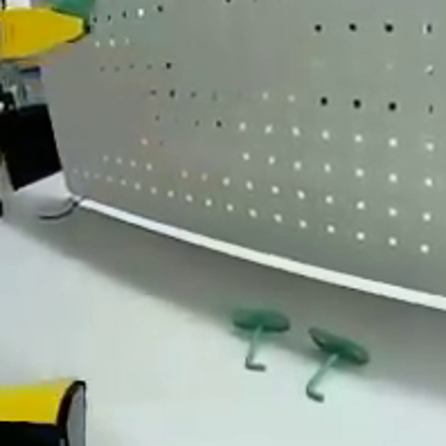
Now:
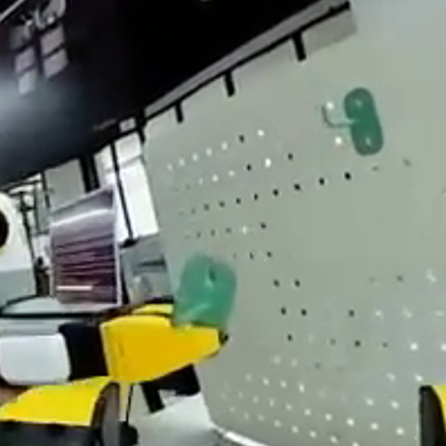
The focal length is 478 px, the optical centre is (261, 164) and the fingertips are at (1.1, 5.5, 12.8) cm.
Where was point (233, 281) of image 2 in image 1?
out of view
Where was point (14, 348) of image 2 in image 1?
out of view
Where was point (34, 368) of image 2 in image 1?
out of view
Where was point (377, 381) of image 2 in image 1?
[233, 160]
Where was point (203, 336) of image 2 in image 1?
[71, 23]
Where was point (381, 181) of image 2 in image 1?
out of view
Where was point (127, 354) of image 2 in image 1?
[13, 37]
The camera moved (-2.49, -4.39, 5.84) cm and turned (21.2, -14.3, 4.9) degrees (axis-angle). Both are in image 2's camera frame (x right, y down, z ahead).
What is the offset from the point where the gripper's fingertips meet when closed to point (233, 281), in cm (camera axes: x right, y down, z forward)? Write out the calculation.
In image 1: out of view, so can't triangulate
Estimated depth ≈ 19.9 cm
Right of the camera = (x - centre x) * depth / focal length = (233 - 261) * 19.9 / 478 = -1.2 cm
Down from the camera = (y - centre y) * depth / focal length = (281 - 164) * 19.9 / 478 = 4.9 cm
From the fingertips = (right, down, depth) - fingertips = (-1.2, 4.9, 19.9) - (1.1, 5.5, 12.8) = (-2.3, -0.6, 7.1) cm
Would closing now pinch that exact spot? no
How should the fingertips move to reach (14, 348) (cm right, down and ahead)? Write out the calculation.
In image 1: out of view, so can't triangulate
Estimated depth ≈ 17.3 cm
Right of the camera ≈ -10.5 cm
Down from the camera ≈ 7.8 cm
From the fingertips = (right, down, depth) - fingertips = (-10.5, 7.8, 17.3) - (1.1, 5.5, 12.8) = (-11.6, 2.3, 4.5) cm
Would closing now pinch that exact spot? no
